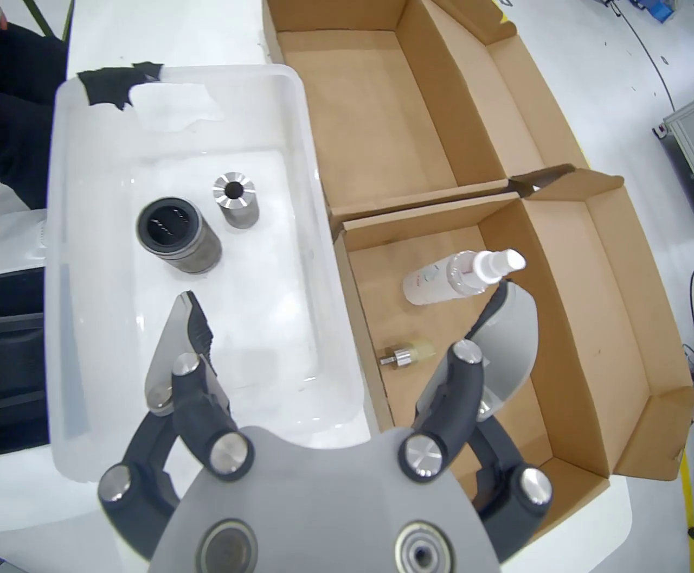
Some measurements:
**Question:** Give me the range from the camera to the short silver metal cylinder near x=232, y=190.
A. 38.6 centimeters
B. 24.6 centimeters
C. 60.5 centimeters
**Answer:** B.

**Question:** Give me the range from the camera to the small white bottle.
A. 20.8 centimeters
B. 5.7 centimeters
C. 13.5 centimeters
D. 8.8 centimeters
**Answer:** A.

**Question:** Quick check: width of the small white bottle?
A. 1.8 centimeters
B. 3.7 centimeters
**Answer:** B.

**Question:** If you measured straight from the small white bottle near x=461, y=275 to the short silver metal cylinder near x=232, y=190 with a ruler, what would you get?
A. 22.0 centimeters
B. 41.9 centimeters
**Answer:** A.

